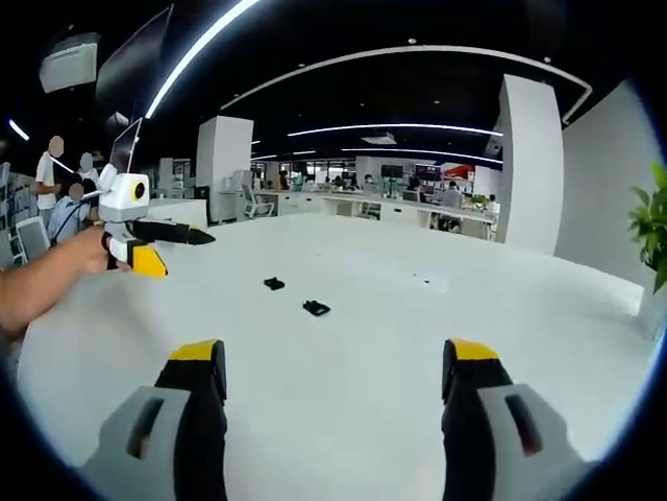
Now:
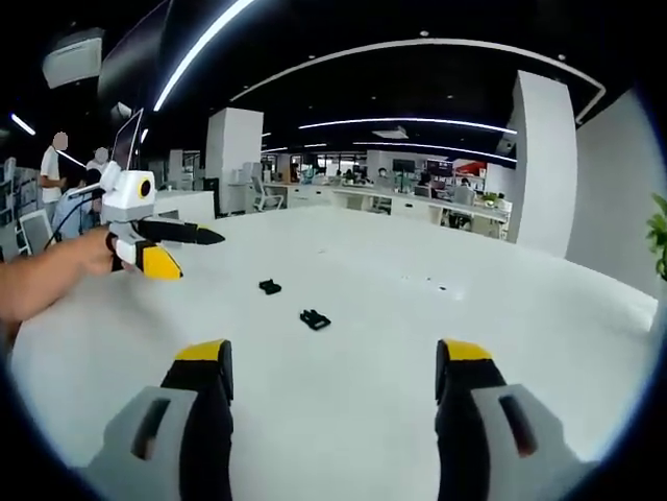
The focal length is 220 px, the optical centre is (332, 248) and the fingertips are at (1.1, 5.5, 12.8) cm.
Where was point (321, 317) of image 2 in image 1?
[322, 305]
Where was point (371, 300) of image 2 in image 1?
[366, 293]
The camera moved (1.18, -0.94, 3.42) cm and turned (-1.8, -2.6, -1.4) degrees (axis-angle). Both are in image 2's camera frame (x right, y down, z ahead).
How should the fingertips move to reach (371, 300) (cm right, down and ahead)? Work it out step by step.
Same point in image 1: (366, 293)
Lens distortion: small
Without the rotation = (366, 293) rotated by (1.8, 2.6, 1.4) degrees = (375, 287)
Parallax in y = 287 - 300 = -13 px
Pixels from centre = 287 - 248 = 39 px
Depth = (focal length · move down - pixels from centre · move ahead) / parallax = (220 · (-0.94) - 39 · 3.42) / (-13) = (-206.8 - 133.38) / (-13) = -340.18 / (-13) = 26.2 cm
Right of the camera ≈ 4.8 cm
Down from the camera ≈ 6.3 cm
From the fingertips = (right, down, depth) - fingertips = (4.8, 6.3, 26.2) - (1.1, 5.5, 12.8) = (3.7, 0.8, 13.4) cm
Between the fingers? no
